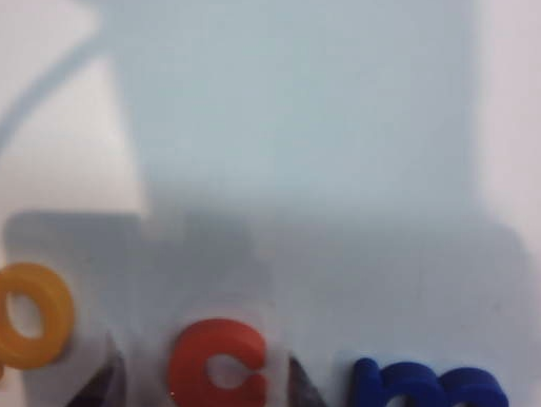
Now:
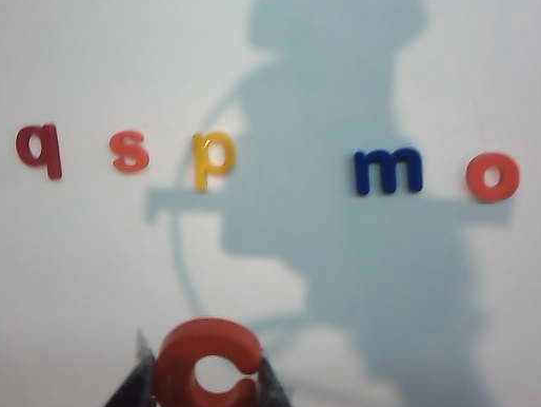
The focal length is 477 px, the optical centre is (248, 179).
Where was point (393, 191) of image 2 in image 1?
out of view
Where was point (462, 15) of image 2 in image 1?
out of view
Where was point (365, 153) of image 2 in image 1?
[380, 365]
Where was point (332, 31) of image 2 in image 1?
[355, 62]
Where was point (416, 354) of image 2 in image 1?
out of view
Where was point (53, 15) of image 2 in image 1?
out of view
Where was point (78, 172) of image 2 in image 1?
out of view
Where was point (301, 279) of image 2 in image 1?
out of view
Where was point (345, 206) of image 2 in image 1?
out of view
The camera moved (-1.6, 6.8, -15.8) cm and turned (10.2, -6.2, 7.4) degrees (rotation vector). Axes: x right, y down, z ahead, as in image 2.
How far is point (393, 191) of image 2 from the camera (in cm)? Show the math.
In image 1: out of view, so can't triangulate
Depth ≈ 24.9 cm
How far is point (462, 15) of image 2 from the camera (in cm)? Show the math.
In image 1: out of view, so can't triangulate
Depth ≈ 23.9 cm
